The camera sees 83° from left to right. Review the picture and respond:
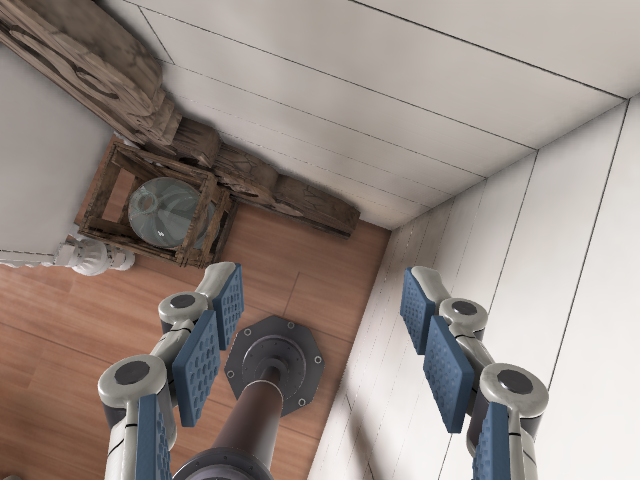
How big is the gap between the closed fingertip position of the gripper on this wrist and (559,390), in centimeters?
32.1

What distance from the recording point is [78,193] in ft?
3.309

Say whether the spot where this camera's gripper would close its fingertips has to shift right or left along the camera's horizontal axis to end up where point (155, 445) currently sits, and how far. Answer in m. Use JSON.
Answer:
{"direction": "left", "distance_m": 0.034}

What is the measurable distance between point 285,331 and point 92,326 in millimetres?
749

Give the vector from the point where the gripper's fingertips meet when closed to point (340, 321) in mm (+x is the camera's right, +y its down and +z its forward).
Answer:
(80, 297, 1294)

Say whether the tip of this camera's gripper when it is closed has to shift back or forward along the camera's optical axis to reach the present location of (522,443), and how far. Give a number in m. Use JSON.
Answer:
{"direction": "back", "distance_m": 0.059}

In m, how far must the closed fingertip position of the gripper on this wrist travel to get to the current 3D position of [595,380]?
0.300

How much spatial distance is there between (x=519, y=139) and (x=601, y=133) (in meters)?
0.123

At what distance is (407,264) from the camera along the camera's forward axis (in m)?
1.048

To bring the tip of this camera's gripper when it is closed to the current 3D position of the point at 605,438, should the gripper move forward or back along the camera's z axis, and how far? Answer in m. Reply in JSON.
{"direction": "forward", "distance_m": 0.140}

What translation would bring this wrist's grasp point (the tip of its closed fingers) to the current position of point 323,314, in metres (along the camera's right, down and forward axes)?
(0.013, 0.269, 1.295)

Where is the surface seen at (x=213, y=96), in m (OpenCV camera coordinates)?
(-0.228, -0.307, 0.776)

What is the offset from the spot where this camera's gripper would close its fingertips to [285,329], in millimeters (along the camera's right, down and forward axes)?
(-132, 315, 1239)

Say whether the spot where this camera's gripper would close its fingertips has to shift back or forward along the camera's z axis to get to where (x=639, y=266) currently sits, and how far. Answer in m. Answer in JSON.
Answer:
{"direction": "forward", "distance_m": 0.165}

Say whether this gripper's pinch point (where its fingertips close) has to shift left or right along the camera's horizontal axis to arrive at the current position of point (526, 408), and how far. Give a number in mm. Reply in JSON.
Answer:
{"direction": "right", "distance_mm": 45}

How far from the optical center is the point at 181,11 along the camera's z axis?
0.517 meters

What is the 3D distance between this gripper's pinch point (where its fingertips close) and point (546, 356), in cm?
34.1

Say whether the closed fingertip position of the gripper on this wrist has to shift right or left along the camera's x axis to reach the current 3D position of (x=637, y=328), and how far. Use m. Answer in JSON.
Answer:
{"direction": "right", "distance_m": 0.249}

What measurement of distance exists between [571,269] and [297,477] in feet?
4.458

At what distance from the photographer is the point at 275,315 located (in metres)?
1.394
